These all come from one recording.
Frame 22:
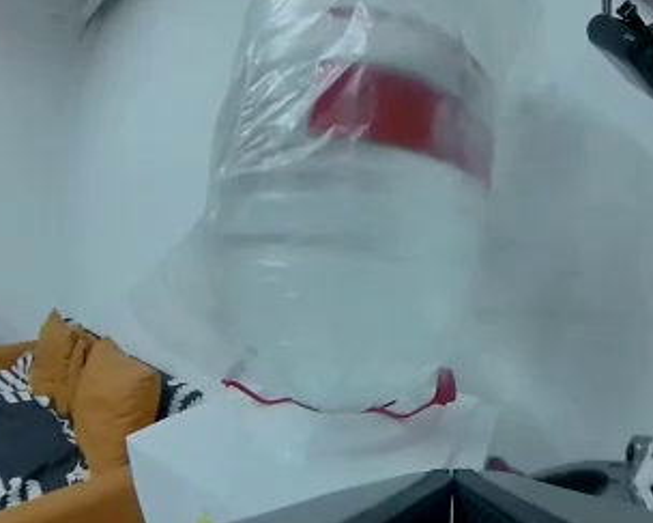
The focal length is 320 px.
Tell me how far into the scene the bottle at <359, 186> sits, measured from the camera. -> 20.1 cm
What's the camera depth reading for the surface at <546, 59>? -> 38.9 cm
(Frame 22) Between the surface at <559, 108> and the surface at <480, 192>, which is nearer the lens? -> the surface at <480, 192>
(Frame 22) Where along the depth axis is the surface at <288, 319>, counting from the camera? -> 21.8 cm
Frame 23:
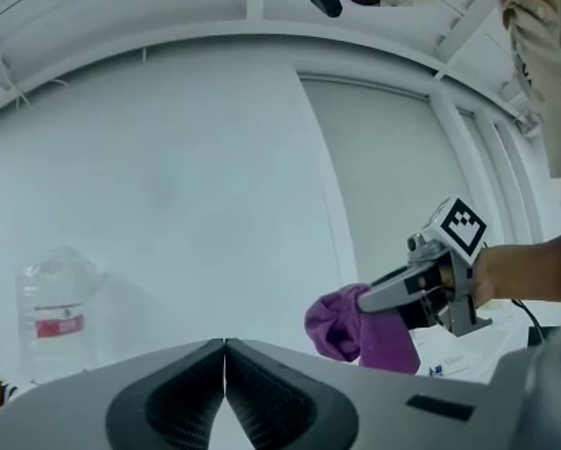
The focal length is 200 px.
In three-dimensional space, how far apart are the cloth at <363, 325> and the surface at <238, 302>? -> 65.5 cm
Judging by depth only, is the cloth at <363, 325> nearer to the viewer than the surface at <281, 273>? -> yes
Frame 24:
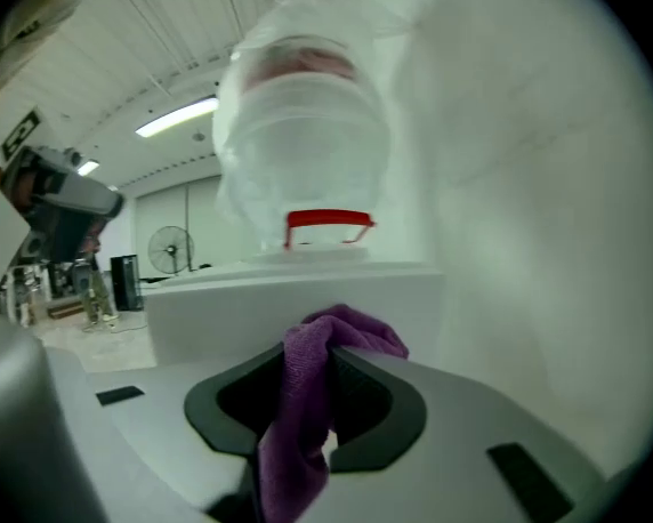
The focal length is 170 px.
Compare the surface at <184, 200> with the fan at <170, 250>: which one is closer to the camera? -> the fan at <170, 250>
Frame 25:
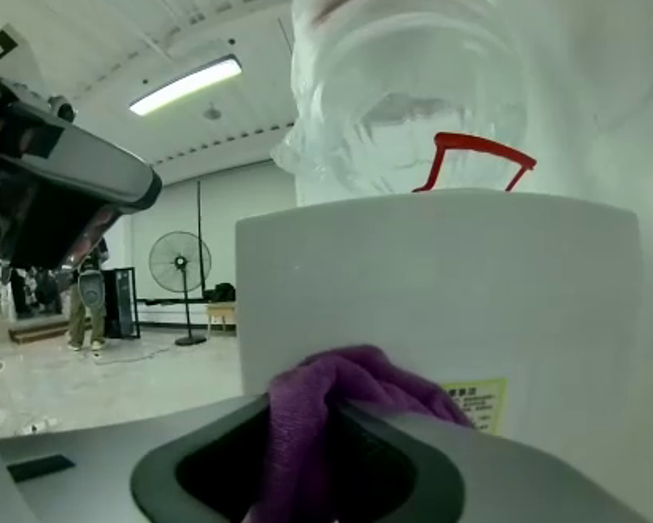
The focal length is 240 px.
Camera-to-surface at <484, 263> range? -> 11.9 cm
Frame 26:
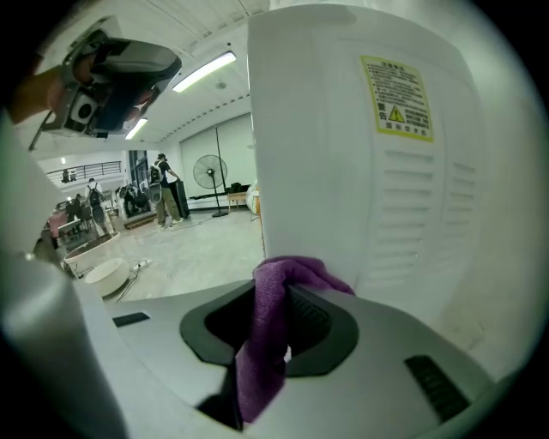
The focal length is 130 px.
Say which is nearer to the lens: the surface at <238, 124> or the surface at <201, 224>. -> the surface at <201, 224>
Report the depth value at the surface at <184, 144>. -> 354.2 cm
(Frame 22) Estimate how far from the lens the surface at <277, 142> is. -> 21.2 cm
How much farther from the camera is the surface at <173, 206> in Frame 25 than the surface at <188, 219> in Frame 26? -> 82.3 cm
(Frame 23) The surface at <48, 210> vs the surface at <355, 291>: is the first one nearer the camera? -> no
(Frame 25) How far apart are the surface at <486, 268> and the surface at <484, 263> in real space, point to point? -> 0.3 cm
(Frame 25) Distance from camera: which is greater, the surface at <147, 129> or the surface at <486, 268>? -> the surface at <147, 129>
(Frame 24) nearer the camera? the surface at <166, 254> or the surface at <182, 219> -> the surface at <166, 254>
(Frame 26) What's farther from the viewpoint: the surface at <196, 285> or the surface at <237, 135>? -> the surface at <237, 135>
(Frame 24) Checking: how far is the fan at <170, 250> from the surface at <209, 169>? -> 185.7 cm
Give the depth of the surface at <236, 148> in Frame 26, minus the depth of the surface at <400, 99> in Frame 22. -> 305.2 cm
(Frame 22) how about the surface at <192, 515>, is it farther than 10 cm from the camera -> yes
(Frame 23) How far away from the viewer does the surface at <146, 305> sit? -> 69.2 cm
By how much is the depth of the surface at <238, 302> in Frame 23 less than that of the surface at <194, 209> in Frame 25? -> 289.2 cm
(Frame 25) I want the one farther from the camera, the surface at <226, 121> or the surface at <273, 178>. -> the surface at <273, 178>
